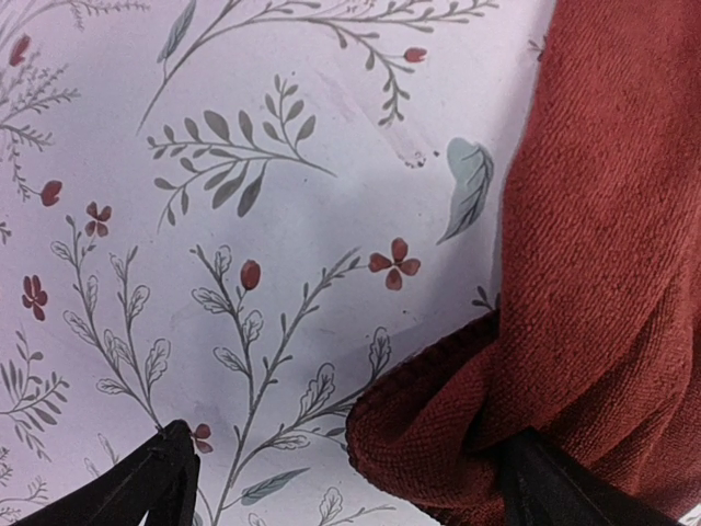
Question: For a student exercise: find the displacement, in the gripper frame, from the fingertips to the red towel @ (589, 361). I need it in mm. No need to be exact. Answer in a sentence.
Answer: In the tool frame, the red towel is offset from the fingertips by 61 millimeters right, 30 millimeters up and 3 millimeters back.

